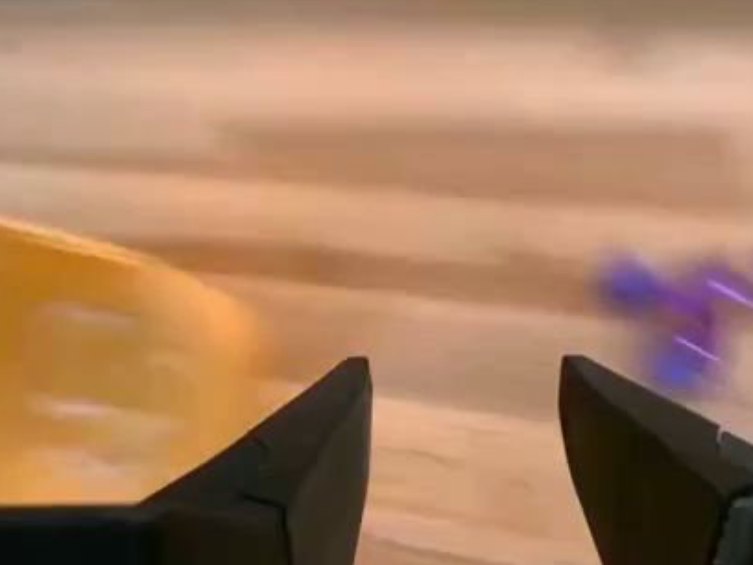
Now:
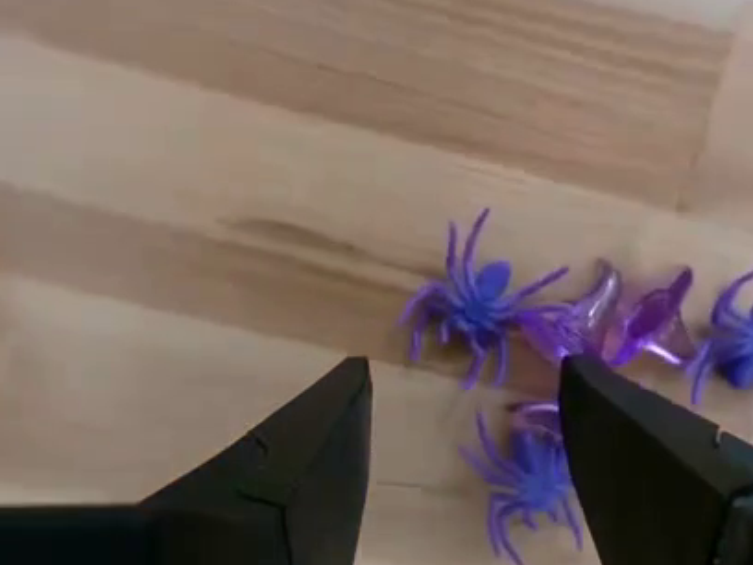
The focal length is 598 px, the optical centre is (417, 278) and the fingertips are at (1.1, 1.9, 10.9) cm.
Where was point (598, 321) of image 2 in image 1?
[702, 287]
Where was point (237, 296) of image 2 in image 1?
[501, 290]
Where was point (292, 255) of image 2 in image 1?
[524, 267]
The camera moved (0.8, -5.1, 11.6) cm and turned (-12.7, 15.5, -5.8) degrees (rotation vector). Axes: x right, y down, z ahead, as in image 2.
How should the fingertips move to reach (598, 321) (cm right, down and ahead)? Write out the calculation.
Same point in image 1: (702, 287)
Lens distortion: small
Without the rotation = (702, 287) rotated by (12.7, -15.5, 5.8) degrees = (529, 176)
Shift in y = 176 - 321 = -145 px
Pixels from centre = 176 - 278 = -102 px
Depth = (focal length · move down - pixels from centre · move ahead) / shift = (598 · (-5.1) - (-102) · 11.6) / (-145) = (-3049.8 - (-1183.2)) / (-145) = -1866.6 / (-145) = 12.9 cm
Right of the camera = (x - centre x) · depth / focal length = (598 - 417) · 12.9 / 598 = 3.9 cm
Down from the camera = (y - centre y) · depth / focal length = (321 - 278) · 12.9 / 598 = 0.9 cm
Offset = (right, down, depth) - fingertips = (3.9, 0.9, 12.9) - (1.1, 1.9, 10.9) = (2.8, -1.0, 2.0) cm
Between the fingers? no
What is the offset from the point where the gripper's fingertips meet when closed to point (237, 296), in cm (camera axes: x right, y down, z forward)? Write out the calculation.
Same point in image 1: (501, 290)
Lens distortion: small
Without the rotation = (501, 290) rotated by (12.7, -15.5, 5.8) degrees = (343, 156)
Shift in y = 156 - 296 = -140 px
Pixels from centre = 156 - 278 = -122 px
Depth = (focal length · move down - pixels from centre · move ahead) / shift = (598 · (-5.1) - (-122) · 11.6) / (-140) = (-3049.8 - (-1415.2)) / (-140) = -1634.6 / (-140) = 11.7 cm
Right of the camera = (x - centre x) · depth / focal length = (237 - 417) · 11.7 / 598 = -3.5 cm
Down from the camera = (y - centre y) · depth / focal length = (296 - 278) · 11.7 / 598 = 0.4 cm
Offset = (right, down, depth) - fingertips = (-3.5, 0.4, 11.7) - (1.1, 1.9, 10.9) = (-4.6, -1.5, 0.8) cm
Between the fingers? maybe
